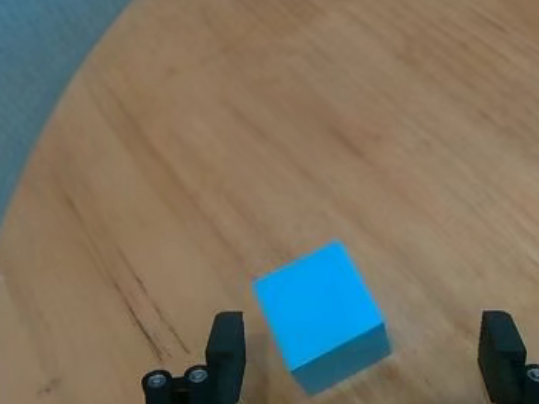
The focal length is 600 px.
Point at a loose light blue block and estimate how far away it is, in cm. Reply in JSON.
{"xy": [321, 314], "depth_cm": 17.2}
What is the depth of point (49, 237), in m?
0.239
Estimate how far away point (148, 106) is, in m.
0.270
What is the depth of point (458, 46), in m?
0.260
